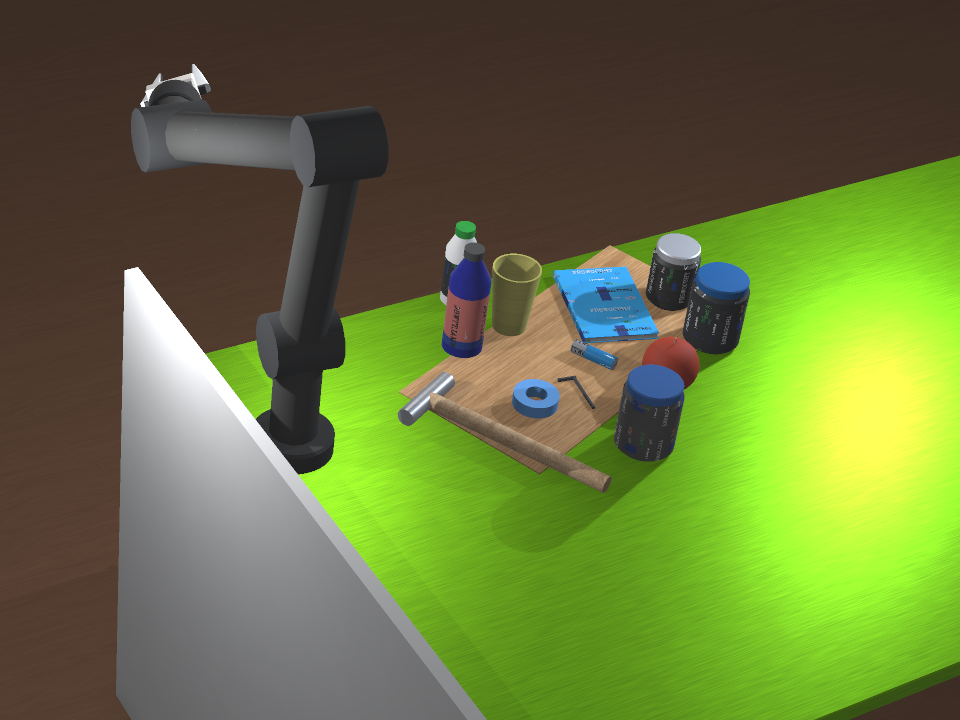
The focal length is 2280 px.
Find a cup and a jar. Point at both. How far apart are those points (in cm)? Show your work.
Cup: at (513, 292), depth ≈ 334.6 cm
Jar: at (673, 271), depth ≈ 345.2 cm
Difference across the image ≈ 24.6 cm
Depth difference = 345.2 - 334.6 = 10.6 cm
Straight-line distance = sqrt(difference across the image^2 + depth difference^2) = sqrt(24.6^2 + 10.6^2) = 26.8 cm
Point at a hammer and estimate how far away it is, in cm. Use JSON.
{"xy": [496, 432], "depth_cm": 319.0}
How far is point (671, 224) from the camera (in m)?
4.899
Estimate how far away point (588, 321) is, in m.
3.440
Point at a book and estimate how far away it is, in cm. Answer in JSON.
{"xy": [605, 305], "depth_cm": 347.7}
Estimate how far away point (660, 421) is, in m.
3.161
